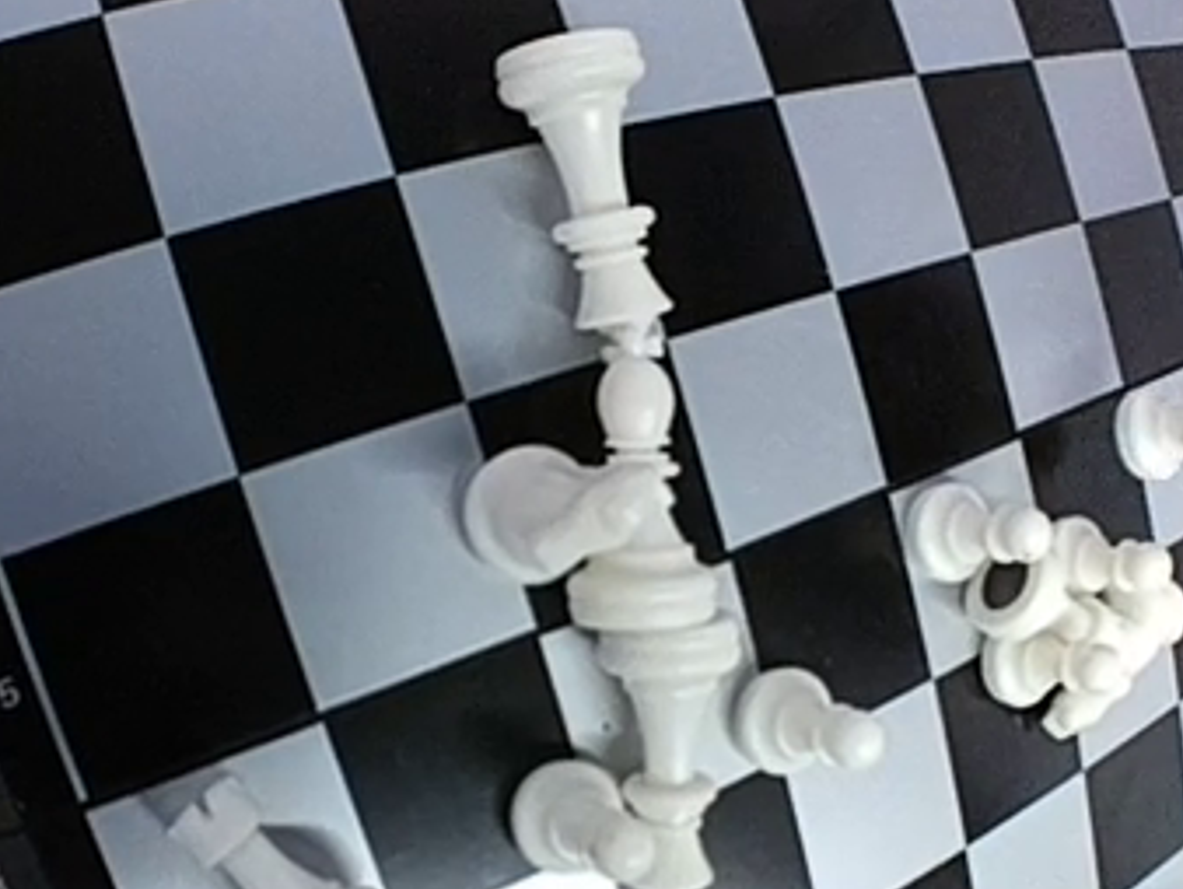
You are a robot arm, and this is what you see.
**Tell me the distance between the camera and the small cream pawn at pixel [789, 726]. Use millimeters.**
167

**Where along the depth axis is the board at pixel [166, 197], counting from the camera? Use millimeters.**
143

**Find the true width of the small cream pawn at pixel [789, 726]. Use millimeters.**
14

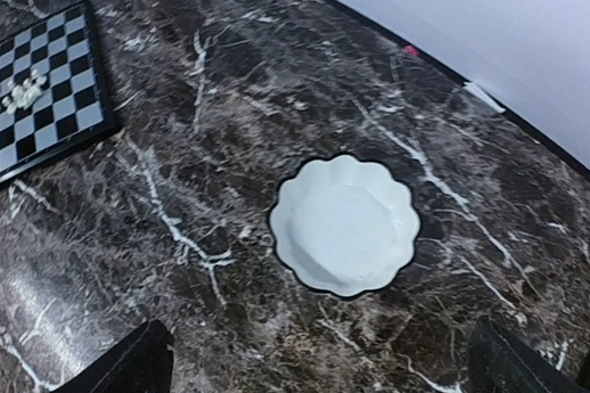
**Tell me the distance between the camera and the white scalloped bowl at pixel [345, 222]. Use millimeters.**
383

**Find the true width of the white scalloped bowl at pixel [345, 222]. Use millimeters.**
130

